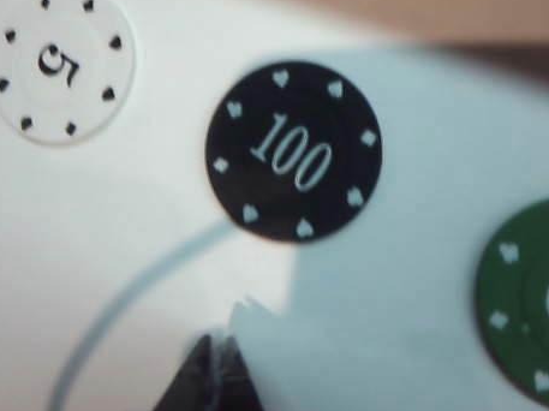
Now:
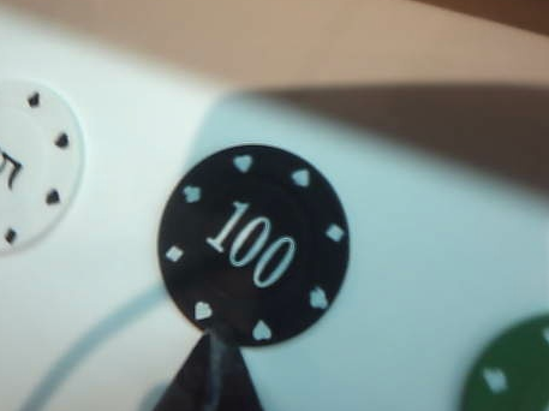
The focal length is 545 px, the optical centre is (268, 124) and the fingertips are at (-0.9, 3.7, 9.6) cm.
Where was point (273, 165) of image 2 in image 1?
[309, 79]
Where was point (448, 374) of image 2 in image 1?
[465, 251]
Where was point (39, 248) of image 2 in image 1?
[96, 140]
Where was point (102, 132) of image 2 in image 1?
[153, 38]
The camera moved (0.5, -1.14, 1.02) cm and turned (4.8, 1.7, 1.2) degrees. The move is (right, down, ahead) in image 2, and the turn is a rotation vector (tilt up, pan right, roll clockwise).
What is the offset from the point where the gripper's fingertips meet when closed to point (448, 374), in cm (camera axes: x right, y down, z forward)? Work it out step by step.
Same point in image 1: (465, 251)
Lens distortion: small
With the camera's turn undone = (465, 251) rotated by (-4.8, -1.7, -1.2) degrees = (454, 295)
Disparity in y = 295 - 374 = -79 px
Pixels from centre = 295 - 124 = 171 px
Depth = (focal length · move down - pixels from centre · move ahead) / disparity = (545 · (-1.14) - 171 · 1.02) / (-79) = (-621.3 - 174.42) / (-79) = -795.72 / (-79) = 10.1 cm
Right of the camera = (x - centre x) · depth / focal length = (448 - 268) · 10.1 / 545 = 3.3 cm
Down from the camera = (y - centre y) · depth / focal length = (374 - 124) · 10.1 / 545 = 4.6 cm
Offset = (right, down, depth) - fingertips = (3.3, 4.6, 10.1) - (-0.9, 3.7, 9.6) = (4.2, 0.9, 0.5) cm
If I closed now, would that point be between the fingertips? maybe
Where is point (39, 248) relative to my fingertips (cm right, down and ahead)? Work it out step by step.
Same point in image 1: (96, 140)
Lens distortion: small
With the camera's turn undone = (96, 140) rotated by (-4.8, -1.7, -1.2) degrees = (78, 190)
Disparity in y = 190 - 248 = -58 px
Pixels from centre = 190 - 124 = 66 px
Depth = (focal length · move down - pixels from centre · move ahead) / disparity = (545 · (-1.14) - 66 · 1.02) / (-58) = (-621.3 - 67.32) / (-58) = -688.62 / (-58) = 11.9 cm
Right of the camera = (x - centre x) · depth / focal length = (39 - 268) · 11.9 / 545 = -5.0 cm
Down from the camera = (y - centre y) · depth / focal length = (248 - 124) · 11.9 / 545 = 2.7 cm
Offset = (right, down, depth) - fingertips = (-5.0, 2.7, 11.9) - (-0.9, 3.7, 9.6) = (-4.1, -1.0, 2.3) cm
If I closed now, would that point be between the fingertips? no
